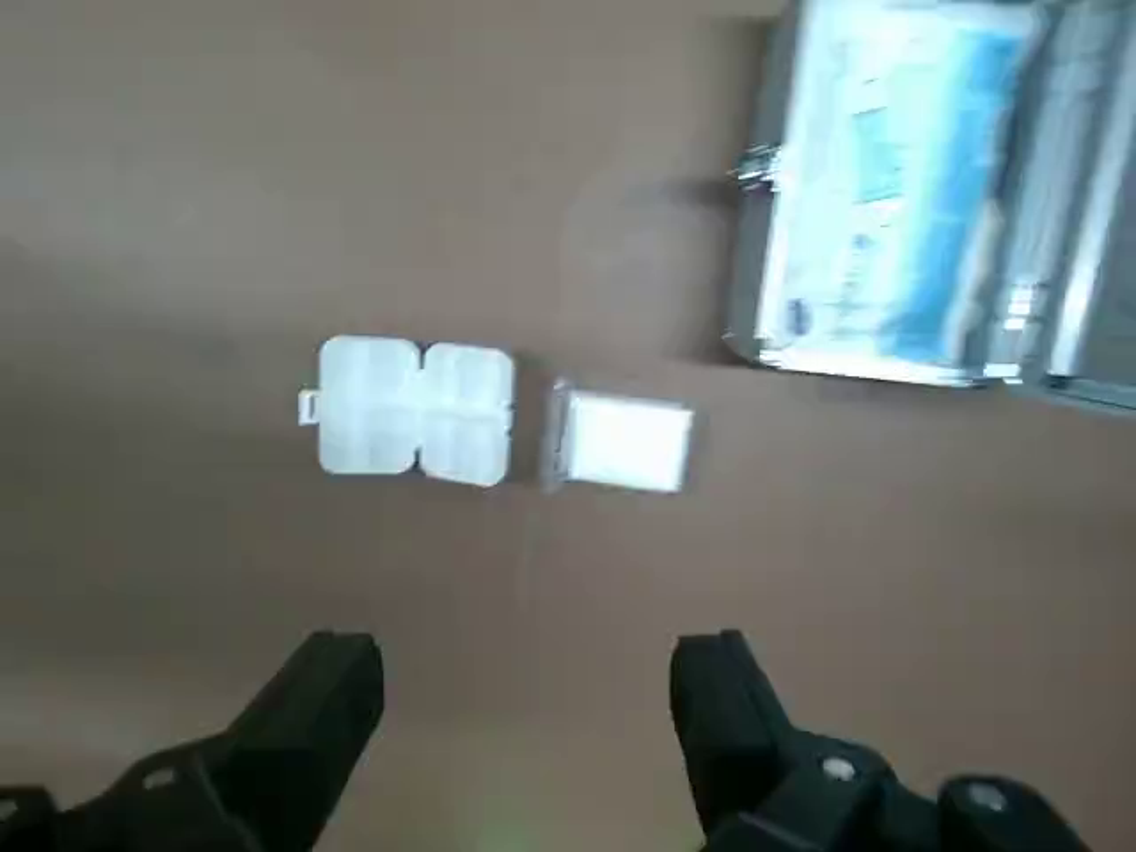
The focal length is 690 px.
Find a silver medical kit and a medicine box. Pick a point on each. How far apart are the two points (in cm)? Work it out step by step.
Silver medical kit: pixel (897, 196), depth ≈ 44.7 cm
Medicine box: pixel (370, 409), depth ≈ 55.7 cm
Gap across the image ≈ 40.1 cm
Depth gap = 55.7 - 44.7 = 11.0 cm
Total distance = sqrt(gap across the image^2 + depth gap^2) = sqrt(40.1^2 + 11.0^2) = 41.6 cm
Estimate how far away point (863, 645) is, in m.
0.61
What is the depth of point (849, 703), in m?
0.62
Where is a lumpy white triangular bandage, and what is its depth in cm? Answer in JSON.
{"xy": [418, 410], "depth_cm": 56.0}
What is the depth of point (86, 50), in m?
0.52
